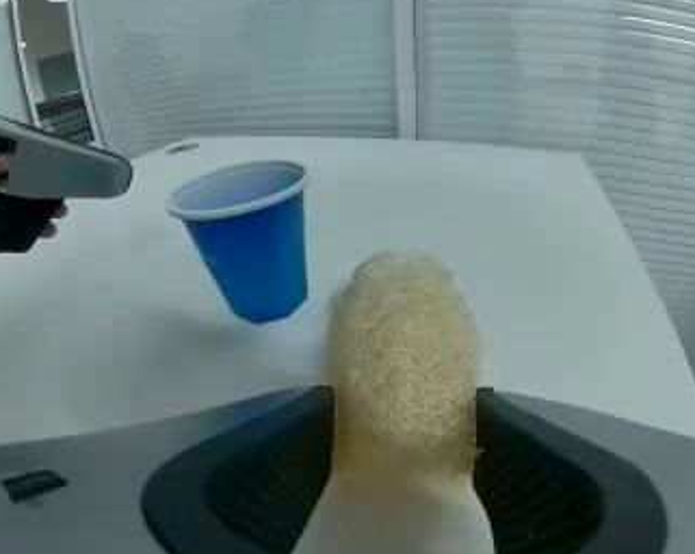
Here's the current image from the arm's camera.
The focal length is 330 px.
ok so the pale loofah scrubber @ (x=403, y=321) and the blue cup @ (x=247, y=239), which one is further away from the camera in this shot
Tell me briefly.
Answer:
It would be the blue cup.
Is the separation between the spot at (x=421, y=156) and the camera under 20 inches? (Y/N)
Answer:
Y.
Are the camera and the spot at (x=315, y=180) separated by more than 20 inches? (Y/N)
Answer:
N.
